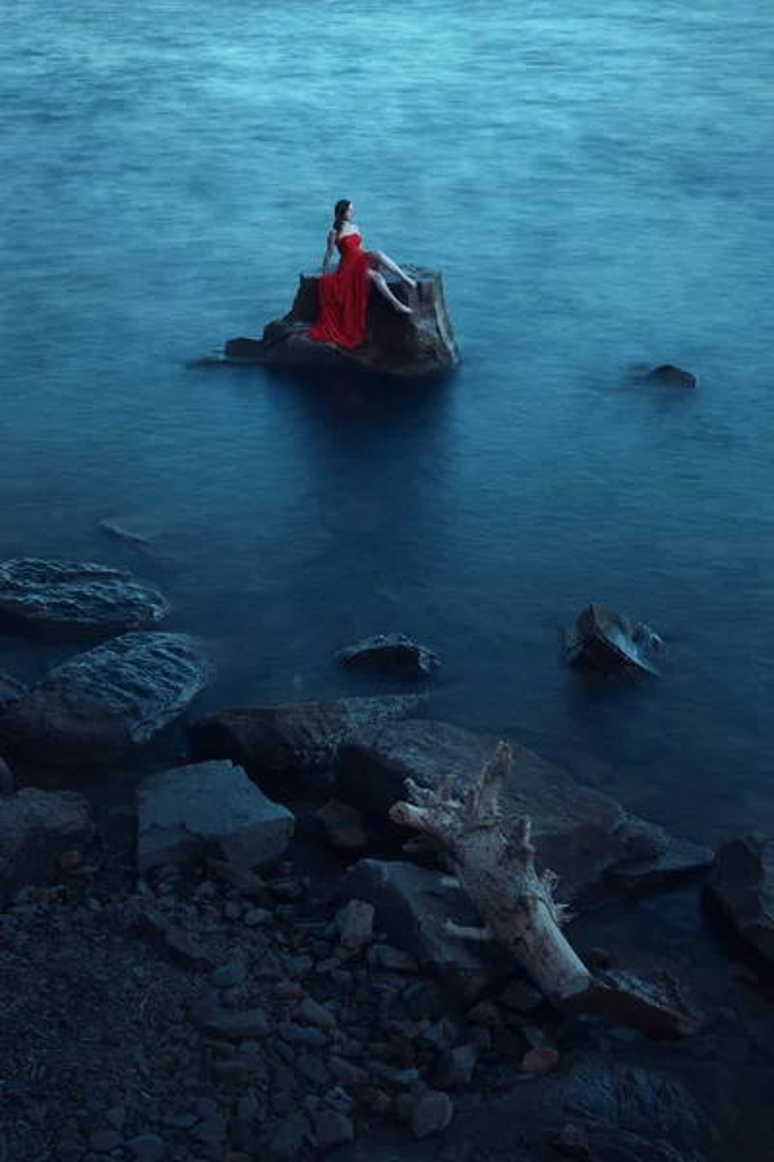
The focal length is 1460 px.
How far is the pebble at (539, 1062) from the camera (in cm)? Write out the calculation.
Opposite edges: (521, 1061), (558, 1061)
Actual size: about 18.9 cm
Size in the image = 558 - 521 = 37 px
Distance from the camera = focal length * actual size / size in the image = 1460 * 18.9 / 37 = 745.8 cm
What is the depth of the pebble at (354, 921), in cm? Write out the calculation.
Opposite edges: (354, 899), (354, 950)
Actual size: about 28.7 cm
Size in the image = 950 - 899 = 51 px
Distance from the camera = focal length * actual size / size in the image = 1460 * 28.7 / 51 = 821.6 cm
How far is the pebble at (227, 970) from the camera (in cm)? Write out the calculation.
Opposite edges: (212, 973), (247, 973)
Actual size: about 18.6 cm
Size in the image = 247 - 212 = 35 px
Distance from the camera = focal length * actual size / size in the image = 1460 * 18.6 / 35 = 775.9 cm
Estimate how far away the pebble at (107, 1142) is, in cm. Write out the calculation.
Opposite edges: (87, 1141), (123, 1141)
Actual size: about 15.7 cm
Size in the image = 123 - 87 = 36 px
Distance from the camera = focal length * actual size / size in the image = 1460 * 15.7 / 36 = 636.7 cm
